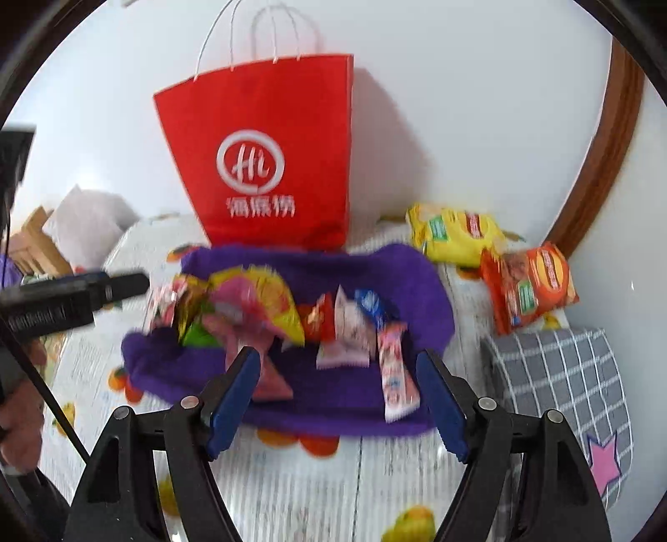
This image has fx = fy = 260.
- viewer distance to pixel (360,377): 25.9 cm
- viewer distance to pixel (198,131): 22.3 cm
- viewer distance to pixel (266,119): 21.8 cm
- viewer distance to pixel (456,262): 35.6 cm
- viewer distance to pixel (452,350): 28.3 cm
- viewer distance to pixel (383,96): 28.6 cm
